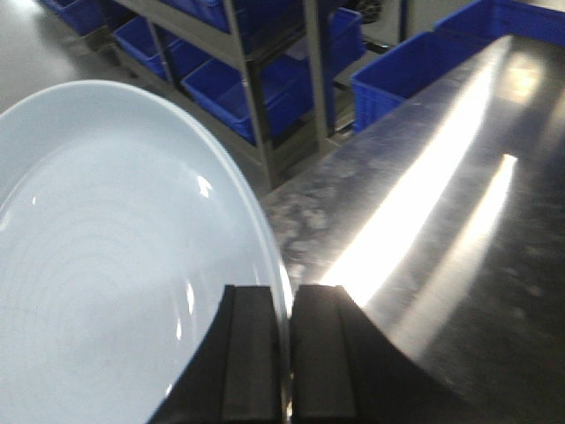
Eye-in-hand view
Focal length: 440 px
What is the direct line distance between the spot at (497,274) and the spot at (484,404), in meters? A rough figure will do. 0.11m.
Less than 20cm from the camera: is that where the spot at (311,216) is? No.
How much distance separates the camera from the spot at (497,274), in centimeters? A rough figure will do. 35cm.
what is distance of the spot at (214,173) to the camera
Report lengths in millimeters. 155mm.
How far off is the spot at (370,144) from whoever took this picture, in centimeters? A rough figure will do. 49cm.
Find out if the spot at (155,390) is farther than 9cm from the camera Yes.
